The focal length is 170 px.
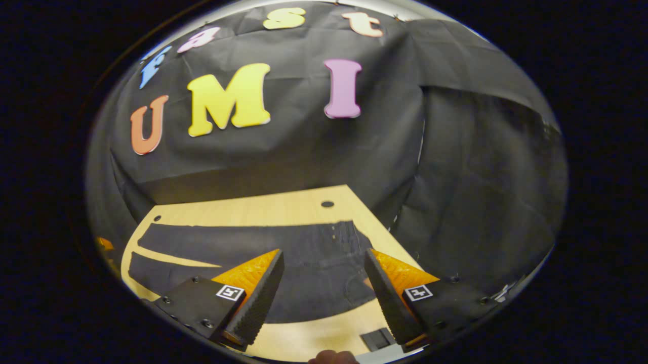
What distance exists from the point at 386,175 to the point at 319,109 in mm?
493

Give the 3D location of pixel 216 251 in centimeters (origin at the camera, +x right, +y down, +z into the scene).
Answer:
(-31.8, 21.6, 36.4)

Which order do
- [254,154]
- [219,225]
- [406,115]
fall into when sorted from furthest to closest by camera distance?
[406,115]
[254,154]
[219,225]

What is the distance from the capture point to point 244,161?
0.58m

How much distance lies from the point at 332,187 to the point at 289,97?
0.51m

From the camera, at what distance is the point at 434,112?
24.40 inches

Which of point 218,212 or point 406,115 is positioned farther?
point 406,115

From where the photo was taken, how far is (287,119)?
0.55 metres

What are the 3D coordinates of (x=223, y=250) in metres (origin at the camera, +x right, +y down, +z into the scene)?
(-0.297, 0.212, 0.371)

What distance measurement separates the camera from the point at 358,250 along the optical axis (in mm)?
402

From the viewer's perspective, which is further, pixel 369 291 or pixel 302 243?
pixel 302 243

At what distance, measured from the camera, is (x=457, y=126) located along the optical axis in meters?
0.54

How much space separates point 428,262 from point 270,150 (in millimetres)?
1196

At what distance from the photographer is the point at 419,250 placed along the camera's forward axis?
2.923 feet

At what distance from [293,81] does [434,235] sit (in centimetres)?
114.3

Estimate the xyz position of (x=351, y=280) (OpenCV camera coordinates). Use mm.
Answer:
(58, 246, 313)

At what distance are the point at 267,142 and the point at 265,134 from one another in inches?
1.44

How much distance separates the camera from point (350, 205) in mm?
645

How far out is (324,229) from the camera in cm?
49.3

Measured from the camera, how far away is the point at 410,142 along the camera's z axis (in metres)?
0.74

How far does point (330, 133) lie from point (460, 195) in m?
0.72

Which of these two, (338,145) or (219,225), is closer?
(219,225)

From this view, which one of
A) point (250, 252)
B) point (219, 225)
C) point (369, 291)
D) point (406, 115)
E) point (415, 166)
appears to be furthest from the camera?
point (415, 166)
